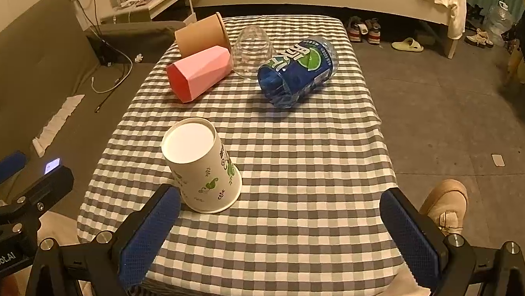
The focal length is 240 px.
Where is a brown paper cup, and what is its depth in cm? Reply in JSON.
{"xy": [204, 34], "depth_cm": 37.5}
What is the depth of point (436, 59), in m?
1.36
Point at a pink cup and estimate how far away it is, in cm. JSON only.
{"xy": [196, 73], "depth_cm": 31.8}
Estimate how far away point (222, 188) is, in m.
0.22
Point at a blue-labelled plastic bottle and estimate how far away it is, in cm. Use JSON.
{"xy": [295, 71], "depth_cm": 29.7}
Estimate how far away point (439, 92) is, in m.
1.12
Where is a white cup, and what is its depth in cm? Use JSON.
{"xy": [208, 180], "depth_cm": 20.0}
